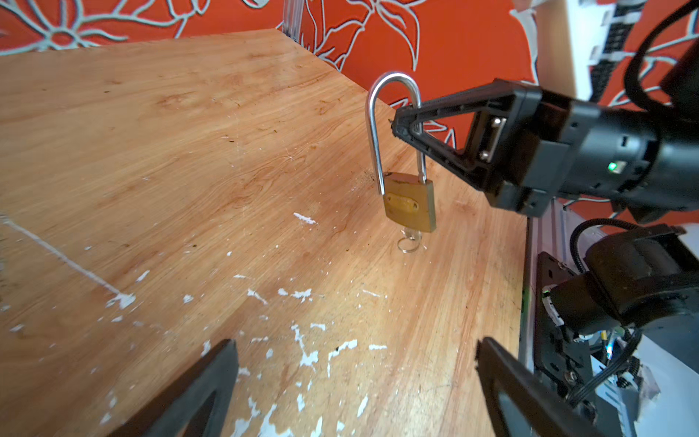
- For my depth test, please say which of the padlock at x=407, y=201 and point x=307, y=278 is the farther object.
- point x=307, y=278
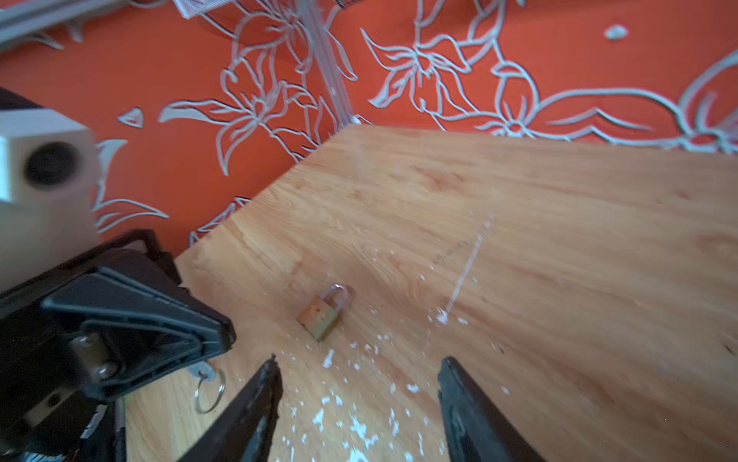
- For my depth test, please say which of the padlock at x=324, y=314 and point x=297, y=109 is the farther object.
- point x=297, y=109
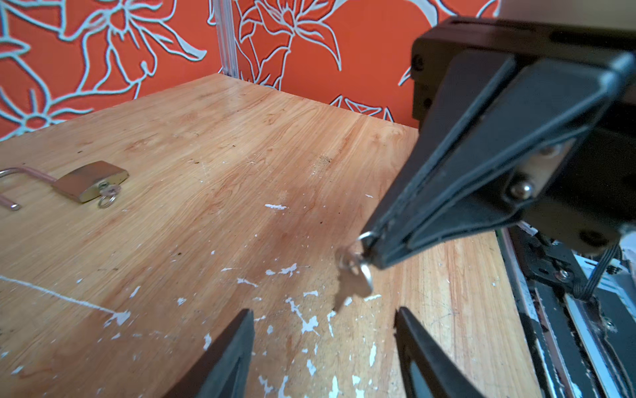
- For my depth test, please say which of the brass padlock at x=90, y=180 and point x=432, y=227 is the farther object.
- the brass padlock at x=90, y=180
